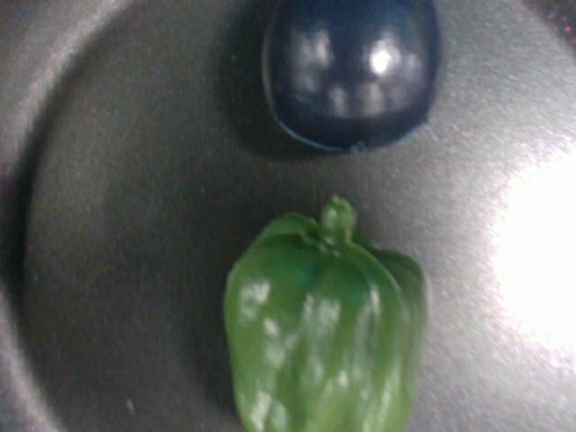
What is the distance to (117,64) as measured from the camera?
0.156 metres

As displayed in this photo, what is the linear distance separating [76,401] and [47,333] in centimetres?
2.1

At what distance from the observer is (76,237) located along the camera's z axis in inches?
6.16

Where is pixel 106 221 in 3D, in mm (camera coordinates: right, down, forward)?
(-52, 1, 156)

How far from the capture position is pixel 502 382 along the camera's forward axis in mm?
154

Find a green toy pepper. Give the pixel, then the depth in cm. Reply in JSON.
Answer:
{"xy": [325, 325], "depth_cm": 11.2}

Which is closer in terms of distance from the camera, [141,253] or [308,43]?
[308,43]

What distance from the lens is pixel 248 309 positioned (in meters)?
0.118

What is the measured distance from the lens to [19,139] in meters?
0.156

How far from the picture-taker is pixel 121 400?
15.6cm

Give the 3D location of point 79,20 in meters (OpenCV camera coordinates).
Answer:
(-0.059, -0.055, 0.155)

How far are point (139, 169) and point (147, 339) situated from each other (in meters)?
0.048

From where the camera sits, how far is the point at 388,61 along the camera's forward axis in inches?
4.71

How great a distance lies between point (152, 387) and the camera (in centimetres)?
15.6

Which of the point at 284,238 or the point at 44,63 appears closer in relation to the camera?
the point at 284,238

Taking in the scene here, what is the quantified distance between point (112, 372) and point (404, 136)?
4.06 inches
